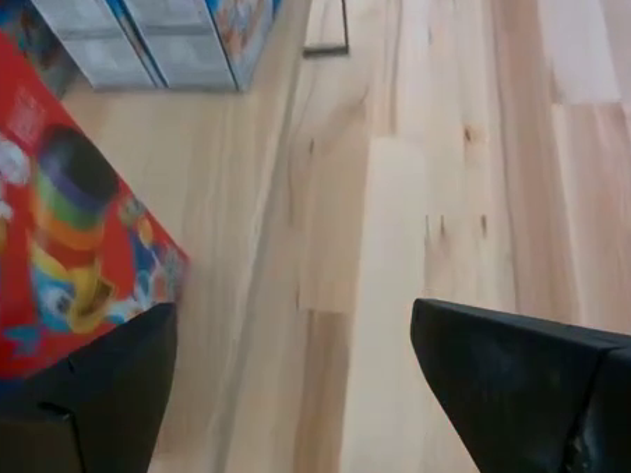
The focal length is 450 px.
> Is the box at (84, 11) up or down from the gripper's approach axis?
up
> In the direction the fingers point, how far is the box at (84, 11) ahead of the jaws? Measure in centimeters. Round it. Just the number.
12
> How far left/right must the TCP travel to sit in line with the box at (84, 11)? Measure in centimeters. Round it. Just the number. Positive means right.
-8
